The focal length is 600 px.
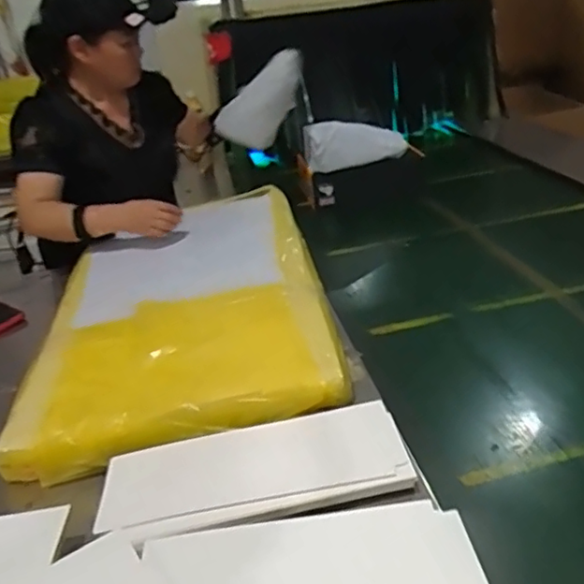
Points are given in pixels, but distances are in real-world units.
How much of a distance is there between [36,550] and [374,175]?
1.24m

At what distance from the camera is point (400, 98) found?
2.27 meters

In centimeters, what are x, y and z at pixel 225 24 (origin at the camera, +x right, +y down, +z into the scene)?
(-23.2, -93.3, 205.8)

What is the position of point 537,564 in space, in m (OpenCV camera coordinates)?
(0.273, 0.301, 0.672)

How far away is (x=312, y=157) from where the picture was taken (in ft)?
5.11

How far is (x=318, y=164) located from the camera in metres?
1.57

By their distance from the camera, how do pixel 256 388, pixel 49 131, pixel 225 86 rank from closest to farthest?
pixel 256 388 → pixel 49 131 → pixel 225 86

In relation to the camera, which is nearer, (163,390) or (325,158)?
(163,390)

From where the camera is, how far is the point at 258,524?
2.153 ft

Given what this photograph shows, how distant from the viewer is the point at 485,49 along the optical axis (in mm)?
2243

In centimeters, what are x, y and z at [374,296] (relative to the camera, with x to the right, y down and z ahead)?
(17.1, 0.7, 122.4)

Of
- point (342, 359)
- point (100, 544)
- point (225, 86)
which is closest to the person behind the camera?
point (100, 544)

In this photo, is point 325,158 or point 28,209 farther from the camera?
point 325,158

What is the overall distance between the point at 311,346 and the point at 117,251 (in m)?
0.69

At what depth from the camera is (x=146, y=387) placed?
853 mm

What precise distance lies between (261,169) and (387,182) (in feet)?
2.46

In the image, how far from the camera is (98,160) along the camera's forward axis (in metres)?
1.53

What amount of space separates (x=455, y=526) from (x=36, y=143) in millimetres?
1209

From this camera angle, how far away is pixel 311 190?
1617mm

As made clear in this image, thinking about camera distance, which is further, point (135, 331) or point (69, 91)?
point (69, 91)

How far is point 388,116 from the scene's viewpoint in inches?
90.43

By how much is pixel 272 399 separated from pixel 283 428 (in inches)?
1.54

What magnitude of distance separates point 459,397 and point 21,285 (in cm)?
99.0
